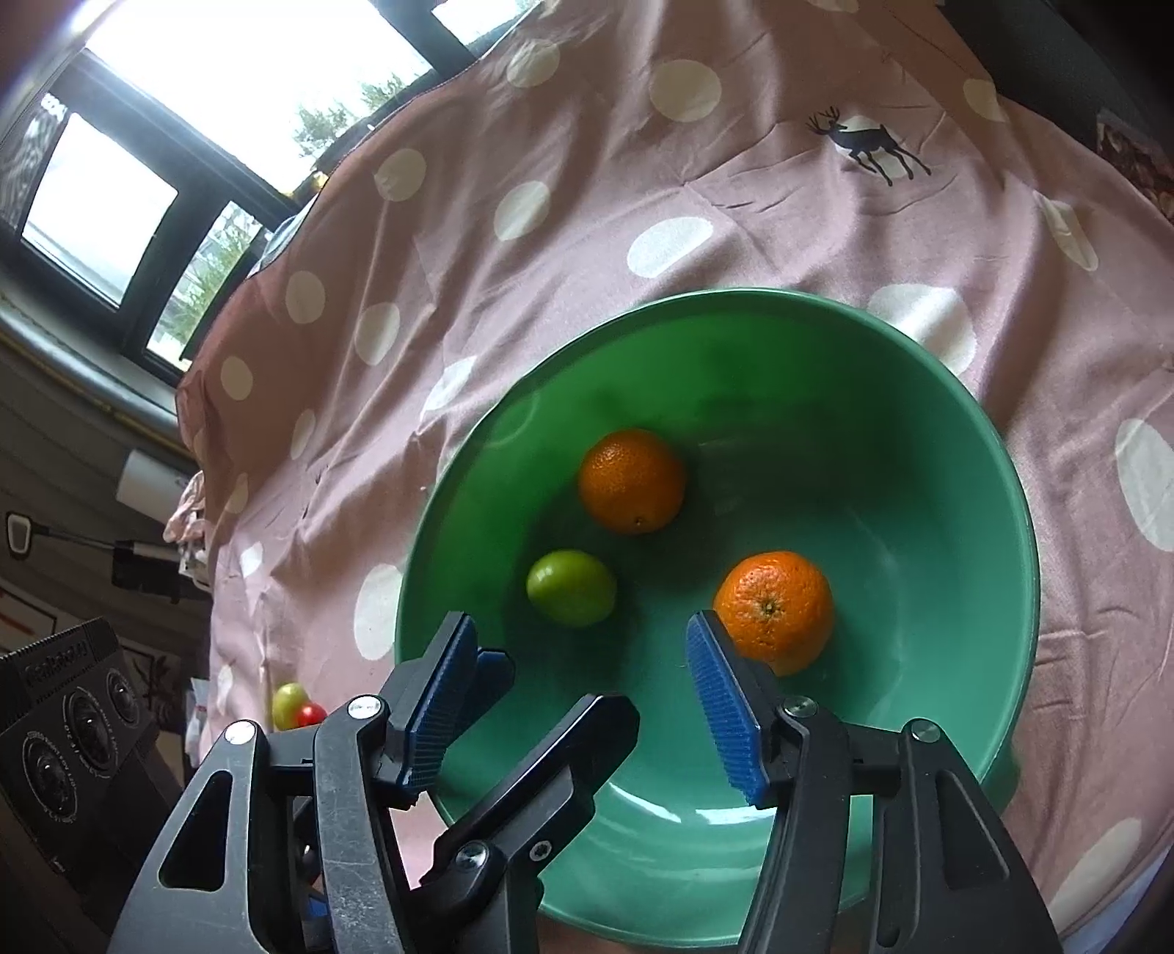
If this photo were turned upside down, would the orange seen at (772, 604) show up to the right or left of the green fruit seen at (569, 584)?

Left

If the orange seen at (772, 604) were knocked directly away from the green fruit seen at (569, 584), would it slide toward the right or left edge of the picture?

Right

